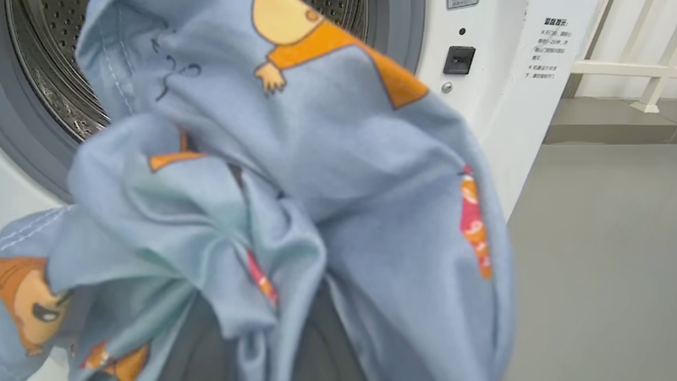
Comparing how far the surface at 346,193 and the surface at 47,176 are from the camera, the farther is the surface at 47,176.
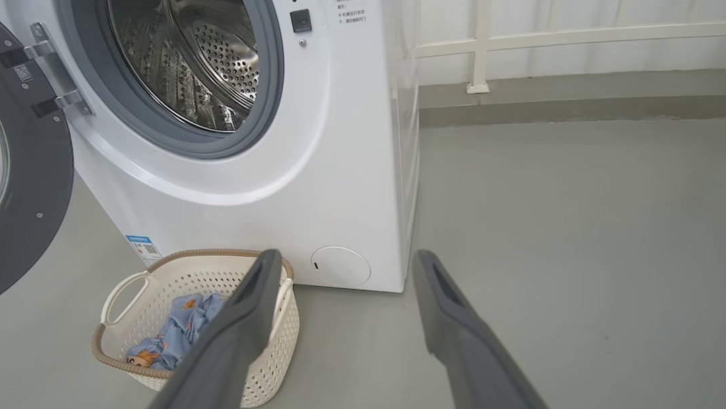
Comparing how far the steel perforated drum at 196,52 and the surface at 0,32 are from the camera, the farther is the steel perforated drum at 196,52.
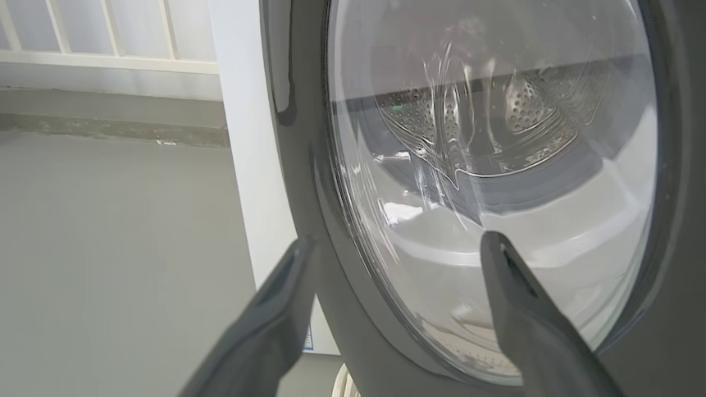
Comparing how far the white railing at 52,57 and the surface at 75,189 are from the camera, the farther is the white railing at 52,57.
